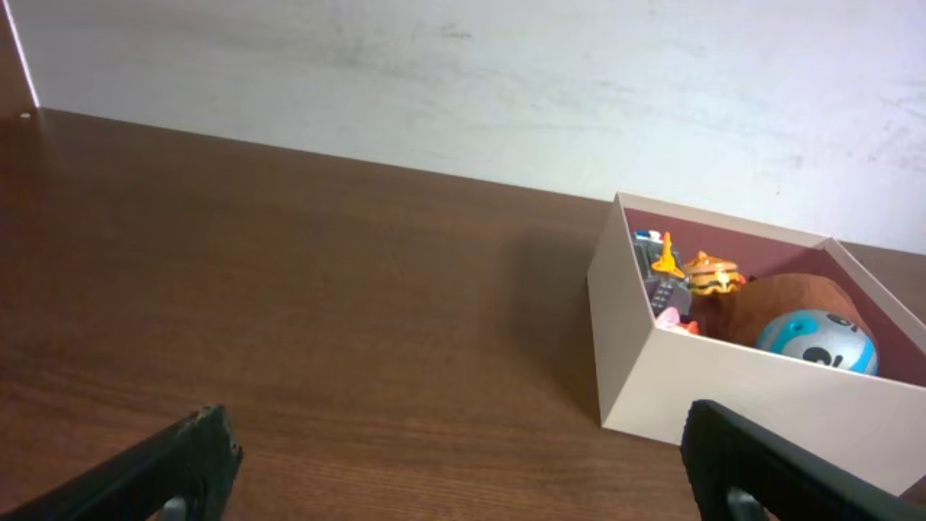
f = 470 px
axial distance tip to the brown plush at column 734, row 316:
9 inches
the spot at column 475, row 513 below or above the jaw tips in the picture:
Below
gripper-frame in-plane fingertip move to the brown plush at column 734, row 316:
Right 8 inches; down 5 inches
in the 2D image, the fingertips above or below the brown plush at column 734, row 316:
Below
